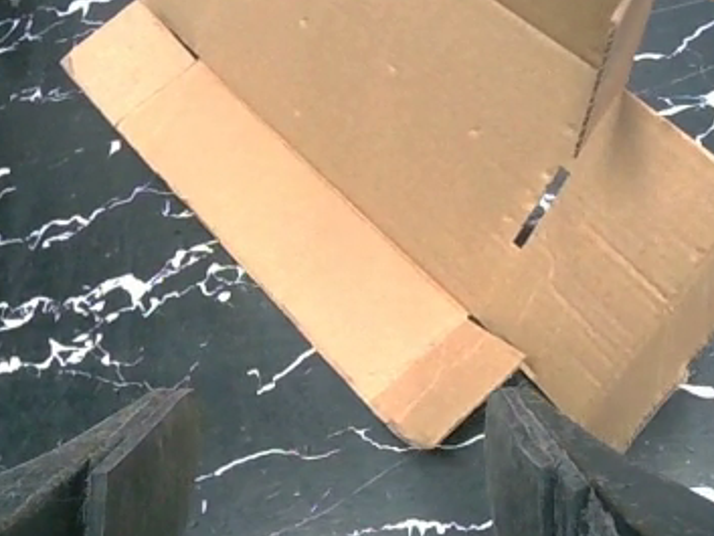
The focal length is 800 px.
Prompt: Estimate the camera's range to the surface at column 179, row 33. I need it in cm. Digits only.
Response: 34.9

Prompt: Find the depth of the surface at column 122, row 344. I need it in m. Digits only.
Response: 0.308

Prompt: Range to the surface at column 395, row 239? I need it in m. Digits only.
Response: 0.292

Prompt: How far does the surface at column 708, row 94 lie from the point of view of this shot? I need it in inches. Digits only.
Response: 11.7

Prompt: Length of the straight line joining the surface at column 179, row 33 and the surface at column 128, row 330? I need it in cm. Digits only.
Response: 13.1

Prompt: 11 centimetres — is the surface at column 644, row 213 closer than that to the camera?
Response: No.

